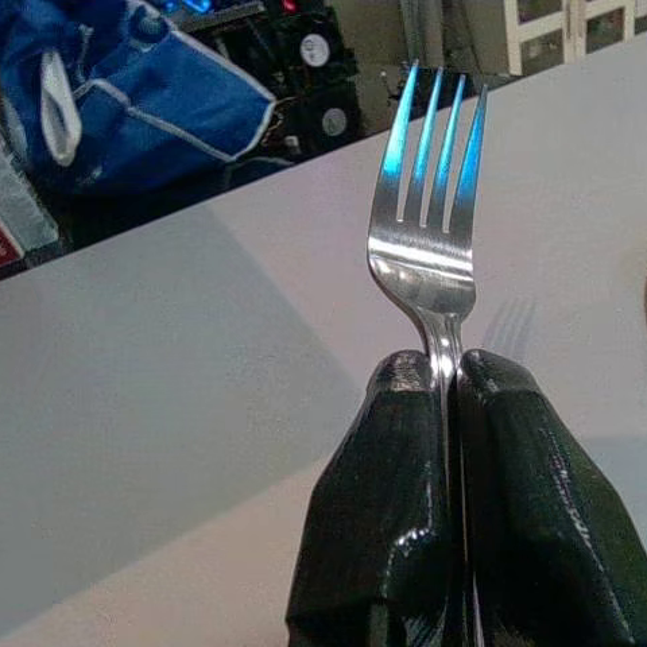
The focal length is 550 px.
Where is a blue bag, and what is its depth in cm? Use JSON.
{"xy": [120, 107], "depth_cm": 56.5}
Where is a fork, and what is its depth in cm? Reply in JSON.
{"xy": [419, 256], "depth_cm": 12.6}
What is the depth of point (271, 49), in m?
0.841
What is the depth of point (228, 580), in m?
0.204
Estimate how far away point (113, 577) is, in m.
0.215
